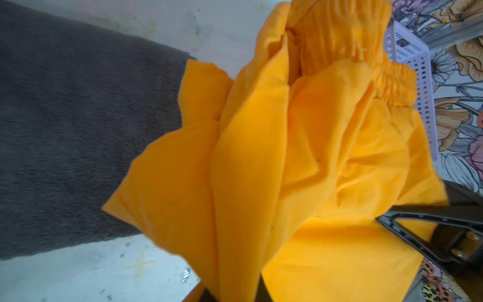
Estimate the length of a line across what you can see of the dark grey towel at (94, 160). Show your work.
Physical size ≈ 19.9 cm
Opposite edges: (94, 26), (94, 240)
Size in pixels = 240 - 26 = 214 px
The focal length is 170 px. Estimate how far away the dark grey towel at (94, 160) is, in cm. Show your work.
Depth = focal length × physical size / size in pixels = 170 × 19.9 / 214 = 15.8 cm
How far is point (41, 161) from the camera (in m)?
0.152
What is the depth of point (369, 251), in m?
0.148
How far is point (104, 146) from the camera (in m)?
0.172
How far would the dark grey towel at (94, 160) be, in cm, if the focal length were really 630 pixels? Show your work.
Depth = focal length × physical size / size in pixels = 630 × 19.9 / 214 = 58.6 cm
